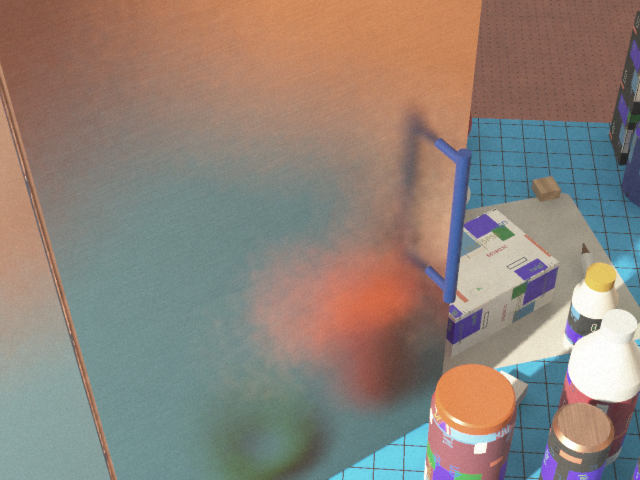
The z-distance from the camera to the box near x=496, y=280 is 1114 millimetres.
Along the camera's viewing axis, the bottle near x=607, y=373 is 928 millimetres out.
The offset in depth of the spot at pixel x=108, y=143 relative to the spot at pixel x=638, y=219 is -661 millimetres.
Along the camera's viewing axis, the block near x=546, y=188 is 1295 millimetres out.
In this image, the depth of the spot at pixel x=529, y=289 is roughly 1130 millimetres.
